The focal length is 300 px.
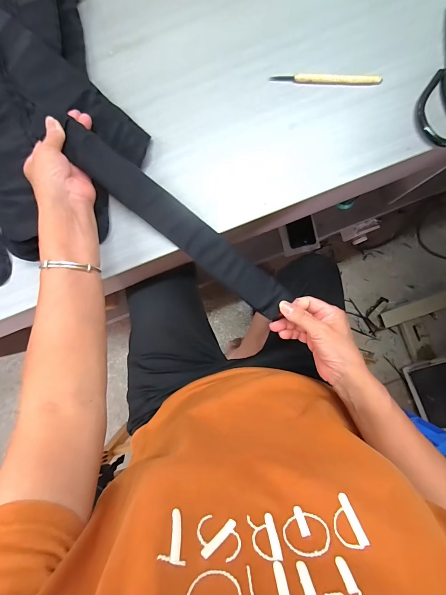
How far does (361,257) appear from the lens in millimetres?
1105

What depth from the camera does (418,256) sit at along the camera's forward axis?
107.5cm

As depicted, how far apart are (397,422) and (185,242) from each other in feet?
1.123

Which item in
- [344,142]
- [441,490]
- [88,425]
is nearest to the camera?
[88,425]

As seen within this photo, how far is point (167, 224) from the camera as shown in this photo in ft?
1.284

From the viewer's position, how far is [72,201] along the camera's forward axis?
332mm

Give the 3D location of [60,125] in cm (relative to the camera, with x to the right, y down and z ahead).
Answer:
(-20.1, -21.3, 36.7)

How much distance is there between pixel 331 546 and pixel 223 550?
2.86 inches

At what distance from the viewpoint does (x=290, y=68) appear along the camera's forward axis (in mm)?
398

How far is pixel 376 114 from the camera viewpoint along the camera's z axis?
0.400 m

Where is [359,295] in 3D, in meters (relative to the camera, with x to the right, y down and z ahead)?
(0.513, -0.008, 1.108)

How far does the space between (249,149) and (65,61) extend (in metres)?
0.268

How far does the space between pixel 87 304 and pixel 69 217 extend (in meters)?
0.101

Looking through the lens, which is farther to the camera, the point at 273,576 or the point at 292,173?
the point at 292,173

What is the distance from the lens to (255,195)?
40.3 centimetres

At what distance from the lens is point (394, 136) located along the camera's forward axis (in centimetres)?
39.6

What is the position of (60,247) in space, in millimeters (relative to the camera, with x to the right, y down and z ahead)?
(-178, -54, 323)

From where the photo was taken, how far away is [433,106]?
0.391 metres

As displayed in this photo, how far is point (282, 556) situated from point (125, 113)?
0.500 m

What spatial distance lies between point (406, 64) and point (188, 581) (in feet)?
1.936

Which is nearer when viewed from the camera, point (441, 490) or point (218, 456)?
point (218, 456)

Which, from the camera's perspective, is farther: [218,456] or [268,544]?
[218,456]

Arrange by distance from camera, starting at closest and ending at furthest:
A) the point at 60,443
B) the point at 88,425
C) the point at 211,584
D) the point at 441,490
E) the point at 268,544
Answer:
1. the point at 211,584
2. the point at 268,544
3. the point at 60,443
4. the point at 88,425
5. the point at 441,490
